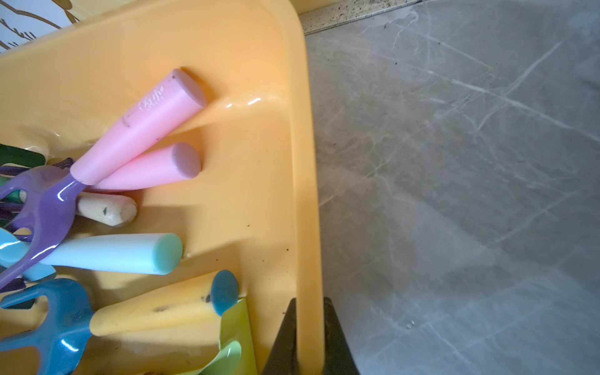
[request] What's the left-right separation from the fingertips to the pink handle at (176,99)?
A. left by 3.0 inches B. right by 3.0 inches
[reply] A
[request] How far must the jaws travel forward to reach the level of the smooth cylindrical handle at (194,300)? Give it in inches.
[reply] 0.8 inches
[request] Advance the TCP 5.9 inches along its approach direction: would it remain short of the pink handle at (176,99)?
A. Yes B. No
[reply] B
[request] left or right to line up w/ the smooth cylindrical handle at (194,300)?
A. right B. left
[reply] B
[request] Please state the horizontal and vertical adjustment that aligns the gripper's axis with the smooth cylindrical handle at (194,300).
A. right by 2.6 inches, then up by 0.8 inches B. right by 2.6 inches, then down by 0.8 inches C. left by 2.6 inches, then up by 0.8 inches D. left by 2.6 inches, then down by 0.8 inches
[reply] D
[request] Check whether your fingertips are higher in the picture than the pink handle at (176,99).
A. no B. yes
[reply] A
